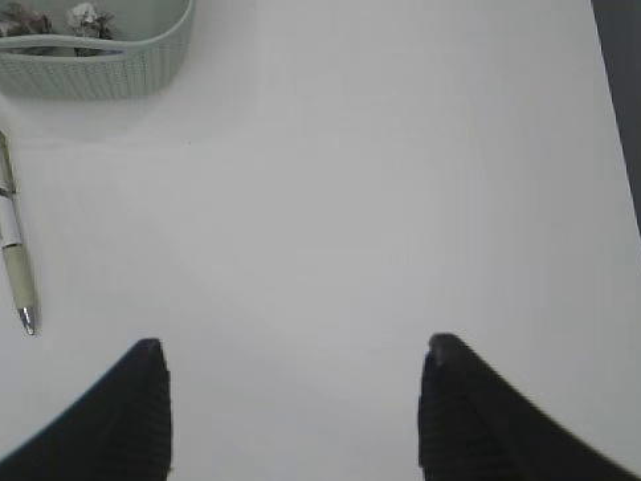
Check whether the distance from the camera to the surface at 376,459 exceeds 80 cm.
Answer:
No.
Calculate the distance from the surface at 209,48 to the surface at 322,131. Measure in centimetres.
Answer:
Taking depth into account, the surface at 209,48 and the surface at 322,131 are 10.0 cm apart.
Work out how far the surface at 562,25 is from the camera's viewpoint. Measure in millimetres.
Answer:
The distance from the camera to the surface at 562,25 is 512 mm.
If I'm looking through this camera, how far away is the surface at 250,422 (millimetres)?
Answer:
The surface at 250,422 has a depth from the camera of 402 mm.
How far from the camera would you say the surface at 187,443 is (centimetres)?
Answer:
In camera coordinates, the surface at 187,443 has a depth of 39.2 cm.
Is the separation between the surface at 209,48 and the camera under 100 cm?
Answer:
Yes.
